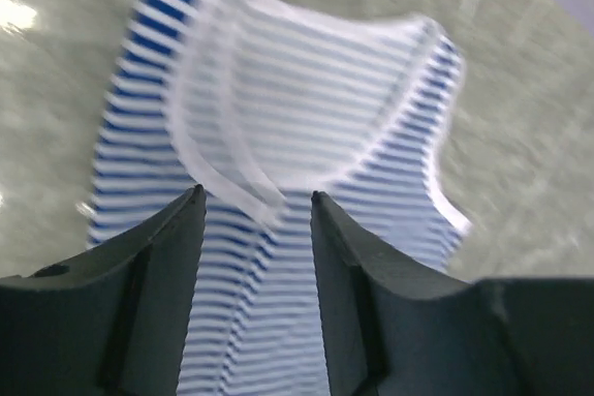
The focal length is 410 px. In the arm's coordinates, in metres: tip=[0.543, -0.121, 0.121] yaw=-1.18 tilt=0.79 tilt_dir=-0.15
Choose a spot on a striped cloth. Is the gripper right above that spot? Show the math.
Striped cloth: pixel (252, 96)
Going straight down, the gripper lands at: (182, 143)
Offset right in the picture ≈ 0.044 m
Offset up in the picture ≈ 0.026 m
Picture right, in the arm's axes = (cos(yaw), sin(yaw)) = (cos(-1.18), sin(-1.18)) = (0.381, -0.925)
Picture up, in the arm's axes = (-sin(yaw), cos(yaw)) = (0.925, 0.381)
Move = offset right * picture right + offset up * picture up = 0.044 * (0.381, -0.925) + 0.026 * (0.925, 0.381) = (0.041, -0.031) m
New position = tip + move = (0.543, -0.121) + (0.041, -0.031) = (0.584, -0.152) m
Distance to move = sqrt(0.041^2 + (-0.031)^2) = 0.051 m
Lined up (within 0.02 m)? 0.051 >= 0.02, so no
